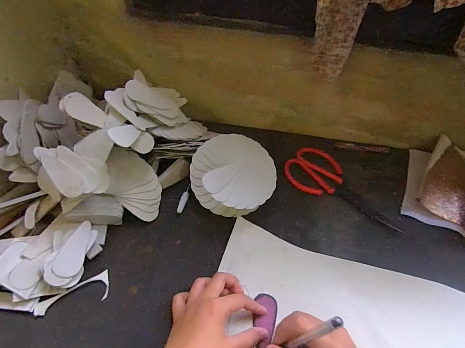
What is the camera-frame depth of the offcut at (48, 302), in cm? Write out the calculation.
Edge pixels: (33, 315), (108, 278)
True span across the view ≈ 10.5 cm
Apparent span = √((108 − 33)² + (315 − 278)²) = 84 px
Focal length ≈ 270 px
Distance from the camera = focal length × true span / apparent span = 270 × 10.5 / 84 = 33.8 cm
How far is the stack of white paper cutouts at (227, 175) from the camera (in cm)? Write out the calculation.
Edge pixels: (189, 175), (276, 175)
True span across the view ≈ 14.2 cm
Apparent span = 276 − 189 = 87 px
Distance from the camera = focal length × true span / apparent span = 270 × 14.2 / 87 = 44.1 cm
